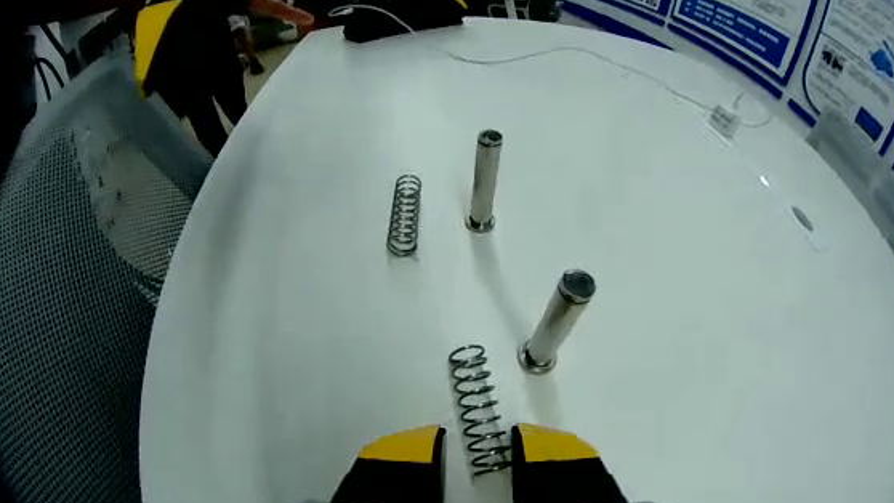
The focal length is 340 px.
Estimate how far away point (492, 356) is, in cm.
14.4
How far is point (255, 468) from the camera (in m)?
0.10
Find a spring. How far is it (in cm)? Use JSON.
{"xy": [486, 441], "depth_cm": 12.1}
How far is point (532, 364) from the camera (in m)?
0.14
